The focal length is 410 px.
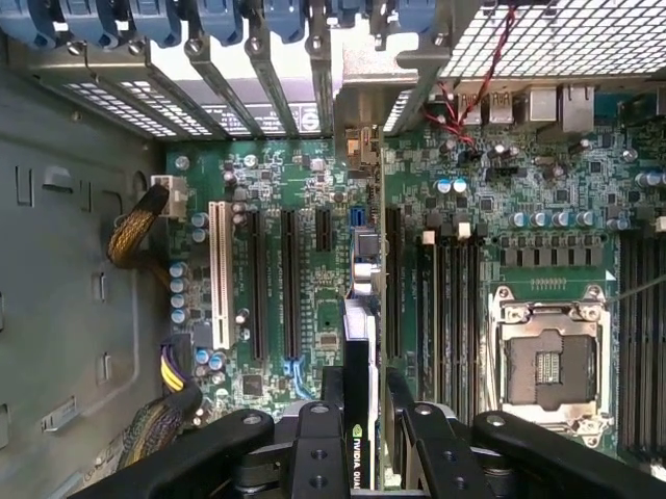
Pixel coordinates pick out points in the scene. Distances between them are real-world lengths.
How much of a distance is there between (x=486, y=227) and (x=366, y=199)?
0.227 ft

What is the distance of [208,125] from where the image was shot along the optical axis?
8.44 inches

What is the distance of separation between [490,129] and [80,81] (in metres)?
0.20

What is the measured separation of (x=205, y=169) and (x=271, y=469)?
0.19 metres

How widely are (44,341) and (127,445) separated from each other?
5.6 centimetres

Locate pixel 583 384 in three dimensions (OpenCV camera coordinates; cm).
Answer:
(15.3, 8.0, 24.9)

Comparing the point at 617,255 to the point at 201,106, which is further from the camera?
the point at 617,255

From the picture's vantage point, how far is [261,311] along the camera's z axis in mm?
246

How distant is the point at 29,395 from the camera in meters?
0.15

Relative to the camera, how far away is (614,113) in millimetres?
239

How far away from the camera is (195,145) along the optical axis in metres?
0.24

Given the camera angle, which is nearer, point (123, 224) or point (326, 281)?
point (123, 224)

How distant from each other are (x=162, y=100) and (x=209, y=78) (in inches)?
1.26

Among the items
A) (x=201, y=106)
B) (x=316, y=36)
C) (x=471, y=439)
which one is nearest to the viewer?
(x=471, y=439)

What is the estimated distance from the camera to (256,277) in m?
0.24

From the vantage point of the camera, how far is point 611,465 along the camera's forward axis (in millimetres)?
85

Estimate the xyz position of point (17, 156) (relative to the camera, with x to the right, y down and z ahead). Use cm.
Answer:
(-11.0, -3.4, 14.2)

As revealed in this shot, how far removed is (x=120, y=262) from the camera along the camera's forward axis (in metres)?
0.19

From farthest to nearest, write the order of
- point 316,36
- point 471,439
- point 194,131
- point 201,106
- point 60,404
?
point 194,131
point 201,106
point 60,404
point 316,36
point 471,439

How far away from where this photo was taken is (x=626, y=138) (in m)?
0.24

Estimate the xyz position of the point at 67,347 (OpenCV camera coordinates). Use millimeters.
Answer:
(-109, 38, 167)

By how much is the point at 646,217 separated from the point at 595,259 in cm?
3.8
